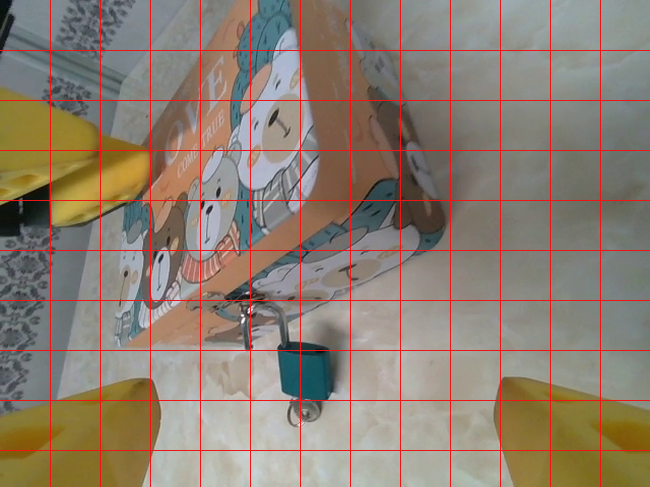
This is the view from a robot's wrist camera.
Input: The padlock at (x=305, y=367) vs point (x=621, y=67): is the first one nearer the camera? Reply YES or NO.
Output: NO
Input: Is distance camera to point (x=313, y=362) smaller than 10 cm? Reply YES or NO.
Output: NO
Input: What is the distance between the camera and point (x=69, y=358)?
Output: 60.1 cm
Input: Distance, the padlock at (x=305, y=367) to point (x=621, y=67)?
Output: 16.2 cm
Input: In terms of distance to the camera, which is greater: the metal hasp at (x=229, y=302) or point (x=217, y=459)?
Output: point (x=217, y=459)
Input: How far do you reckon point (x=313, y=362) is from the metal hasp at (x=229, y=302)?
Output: 4.6 cm
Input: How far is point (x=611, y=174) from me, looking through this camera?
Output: 12.3 cm
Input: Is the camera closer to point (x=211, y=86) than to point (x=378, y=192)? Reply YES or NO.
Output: NO
